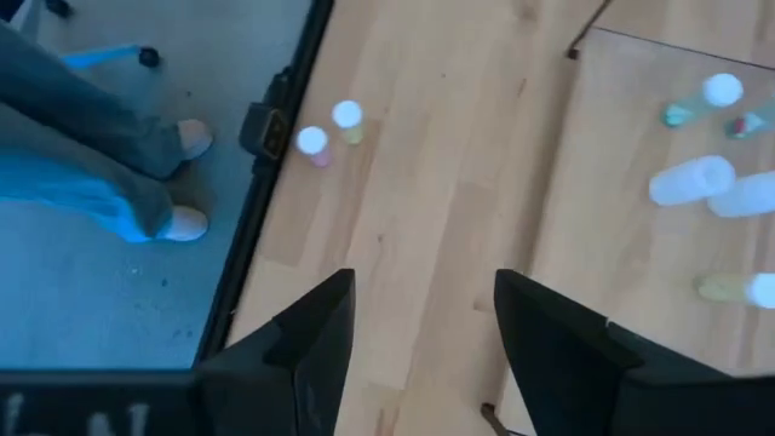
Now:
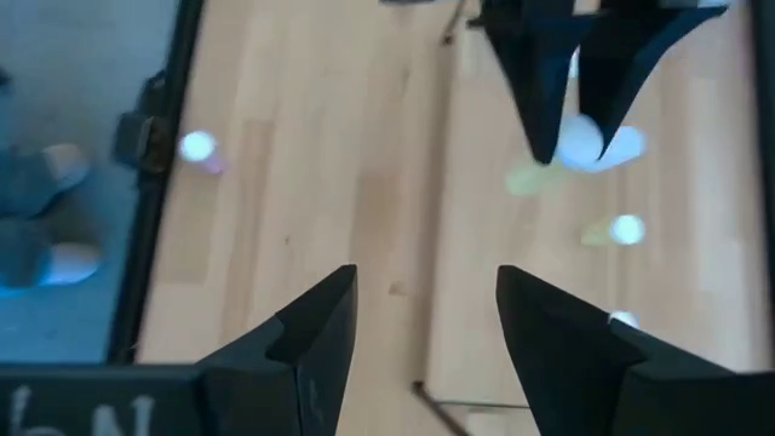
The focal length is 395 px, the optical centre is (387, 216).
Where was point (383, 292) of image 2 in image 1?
[467, 307]
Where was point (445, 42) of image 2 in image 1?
[569, 56]
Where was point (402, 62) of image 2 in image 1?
[519, 73]
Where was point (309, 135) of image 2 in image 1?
[414, 138]
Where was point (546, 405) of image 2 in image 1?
on the gripper
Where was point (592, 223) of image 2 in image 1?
[718, 273]
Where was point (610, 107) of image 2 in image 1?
moved
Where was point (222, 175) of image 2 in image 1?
[328, 167]
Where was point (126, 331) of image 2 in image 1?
[228, 298]
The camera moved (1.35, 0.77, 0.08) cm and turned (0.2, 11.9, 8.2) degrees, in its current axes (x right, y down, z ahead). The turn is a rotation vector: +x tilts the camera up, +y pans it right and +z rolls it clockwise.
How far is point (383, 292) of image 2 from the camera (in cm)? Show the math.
Match in image 1: (467, 307)
Lens distortion: small
Corrected for the turn = (467, 307) rotated by (-0.2, -11.9, -8.2) degrees = (396, 300)
Disparity in x = 396 − 383 = 13 px
Pixels from centre = 396 − 387 = 9 px
Depth = (focal length × move right − pixels from centre × move ahead) ÷ disparity = (395 × 1.35 − 9 × 0.08) ÷ 13 = (533.25 − 0.72) ÷ 13 = 532.53 ÷ 13 = 41.0 cm
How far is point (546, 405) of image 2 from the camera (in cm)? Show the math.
Match in image 1: it moves with the camera, so can't triangulate
Depth ≈ 8.0 cm
